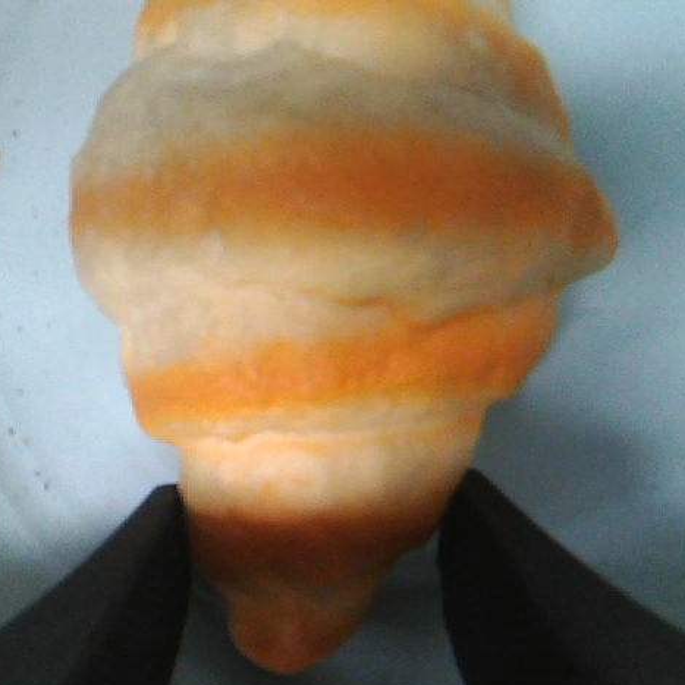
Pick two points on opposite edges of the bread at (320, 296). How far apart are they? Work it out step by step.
Physical size ≈ 6.7 cm
Edge pixels: (127, 376), (593, 184)
Size in the image = √((593 - 127)² + (376 - 184)²) = 504 px
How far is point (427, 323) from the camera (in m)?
0.087
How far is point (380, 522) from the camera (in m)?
0.096
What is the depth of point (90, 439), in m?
0.130
